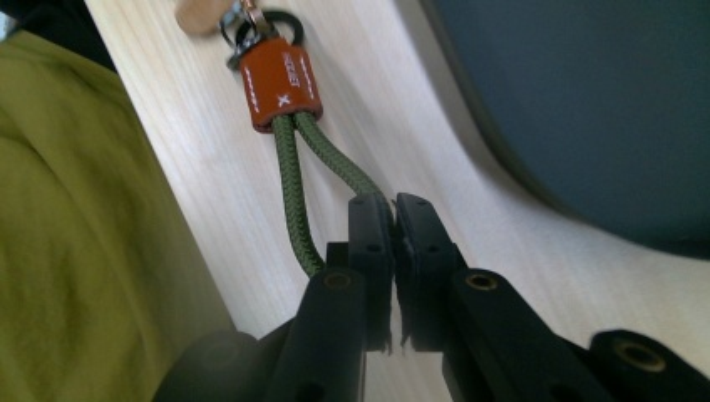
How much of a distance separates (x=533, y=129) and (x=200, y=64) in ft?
0.459

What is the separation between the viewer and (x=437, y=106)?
0.143 m

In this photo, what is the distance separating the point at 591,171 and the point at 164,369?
240mm

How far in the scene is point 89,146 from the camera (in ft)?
0.694

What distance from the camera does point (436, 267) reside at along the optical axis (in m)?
0.076

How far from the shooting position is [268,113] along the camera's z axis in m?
0.124

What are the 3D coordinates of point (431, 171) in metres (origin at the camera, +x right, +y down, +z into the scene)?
(0.031, -0.012, 0.146)

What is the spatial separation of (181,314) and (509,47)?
21.9 centimetres

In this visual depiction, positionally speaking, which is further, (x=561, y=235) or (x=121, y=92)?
(x=121, y=92)

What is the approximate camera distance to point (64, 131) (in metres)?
0.209

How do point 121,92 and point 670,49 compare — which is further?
point 121,92

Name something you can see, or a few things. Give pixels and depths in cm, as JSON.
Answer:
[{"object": "olive sleeve", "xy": [76, 233], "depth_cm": 20.7}]

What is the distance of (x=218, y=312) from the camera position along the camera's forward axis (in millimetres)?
225

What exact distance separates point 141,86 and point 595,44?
18.6cm

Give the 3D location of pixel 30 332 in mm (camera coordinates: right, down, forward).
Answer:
(-177, 72, 198)

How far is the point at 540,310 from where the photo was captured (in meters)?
0.144

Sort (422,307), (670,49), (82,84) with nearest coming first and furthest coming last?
(422,307)
(670,49)
(82,84)

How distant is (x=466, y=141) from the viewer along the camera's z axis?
0.468ft
